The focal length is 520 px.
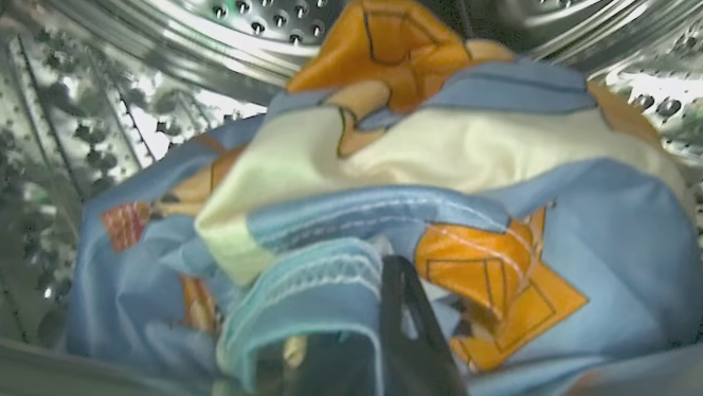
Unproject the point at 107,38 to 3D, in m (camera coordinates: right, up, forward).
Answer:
(-0.164, 0.107, 0.358)

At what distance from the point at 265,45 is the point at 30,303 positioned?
0.742 feet

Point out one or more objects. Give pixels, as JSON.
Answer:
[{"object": "clothes", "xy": [457, 162]}]

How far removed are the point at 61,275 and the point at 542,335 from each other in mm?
215

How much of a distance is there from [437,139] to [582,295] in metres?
0.069

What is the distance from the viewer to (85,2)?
1.160ft

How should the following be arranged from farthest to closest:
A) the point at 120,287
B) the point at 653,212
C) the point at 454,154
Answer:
the point at 120,287 > the point at 653,212 > the point at 454,154

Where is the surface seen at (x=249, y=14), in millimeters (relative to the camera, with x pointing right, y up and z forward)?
(-72, 130, 370)

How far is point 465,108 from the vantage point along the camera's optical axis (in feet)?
0.403

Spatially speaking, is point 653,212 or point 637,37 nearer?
point 653,212

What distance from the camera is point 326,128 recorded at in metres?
0.121

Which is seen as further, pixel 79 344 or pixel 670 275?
pixel 79 344

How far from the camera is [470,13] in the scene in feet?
1.083

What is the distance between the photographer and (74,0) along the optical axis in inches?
13.79

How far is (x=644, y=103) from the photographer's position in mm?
298

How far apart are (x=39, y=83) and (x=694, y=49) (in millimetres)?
375

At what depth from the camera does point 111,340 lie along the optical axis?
0.188 metres

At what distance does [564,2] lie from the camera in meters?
0.335
